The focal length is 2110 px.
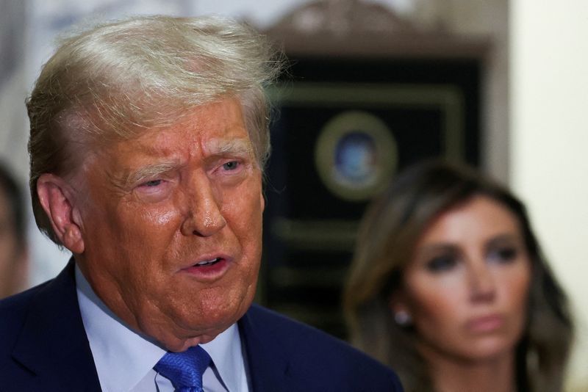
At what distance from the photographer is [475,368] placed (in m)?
6.14

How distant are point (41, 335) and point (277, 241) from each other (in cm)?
909

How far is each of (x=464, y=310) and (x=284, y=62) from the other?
2.64 m

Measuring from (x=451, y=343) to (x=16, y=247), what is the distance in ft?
10.4

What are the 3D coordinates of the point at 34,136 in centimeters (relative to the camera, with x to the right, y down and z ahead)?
(-41, -9, 333)

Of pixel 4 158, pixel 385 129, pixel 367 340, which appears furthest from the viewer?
pixel 385 129

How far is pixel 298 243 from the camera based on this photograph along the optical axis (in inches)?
492

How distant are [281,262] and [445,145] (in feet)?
3.94

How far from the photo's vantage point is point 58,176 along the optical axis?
10.7 ft

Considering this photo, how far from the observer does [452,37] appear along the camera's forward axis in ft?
40.5

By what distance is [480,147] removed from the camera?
12484mm

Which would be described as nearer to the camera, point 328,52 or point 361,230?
point 361,230

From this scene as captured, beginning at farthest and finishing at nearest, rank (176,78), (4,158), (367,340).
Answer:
(4,158) → (367,340) → (176,78)

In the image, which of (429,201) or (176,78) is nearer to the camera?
(176,78)

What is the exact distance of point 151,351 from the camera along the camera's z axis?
3.36m

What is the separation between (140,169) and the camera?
3043 millimetres

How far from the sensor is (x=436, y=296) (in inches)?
242

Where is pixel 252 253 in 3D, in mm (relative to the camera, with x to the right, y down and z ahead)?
(-63, 88, 3209)

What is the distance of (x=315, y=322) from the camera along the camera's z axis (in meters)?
12.3

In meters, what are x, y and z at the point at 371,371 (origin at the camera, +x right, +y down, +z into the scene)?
(0.14, 0.32, 3.81)

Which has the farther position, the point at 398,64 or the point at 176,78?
the point at 398,64

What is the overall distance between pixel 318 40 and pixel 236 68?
29.7ft

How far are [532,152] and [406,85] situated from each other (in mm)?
1762
